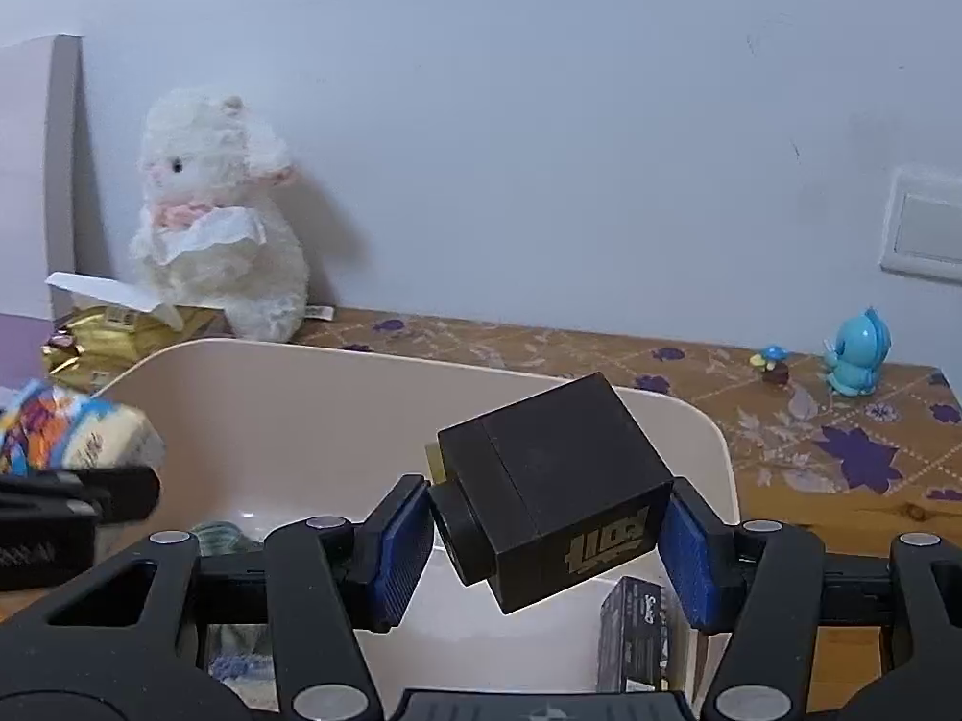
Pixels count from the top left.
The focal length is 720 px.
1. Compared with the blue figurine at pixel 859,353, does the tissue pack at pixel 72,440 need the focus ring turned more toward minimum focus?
Yes.
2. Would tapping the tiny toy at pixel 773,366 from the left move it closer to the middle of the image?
No.
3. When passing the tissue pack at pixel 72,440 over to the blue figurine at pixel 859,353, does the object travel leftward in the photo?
No.
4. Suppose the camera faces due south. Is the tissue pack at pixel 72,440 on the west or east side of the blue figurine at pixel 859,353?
East.
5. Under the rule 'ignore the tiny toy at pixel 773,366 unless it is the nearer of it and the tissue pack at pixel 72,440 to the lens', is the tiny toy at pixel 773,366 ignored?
Yes.
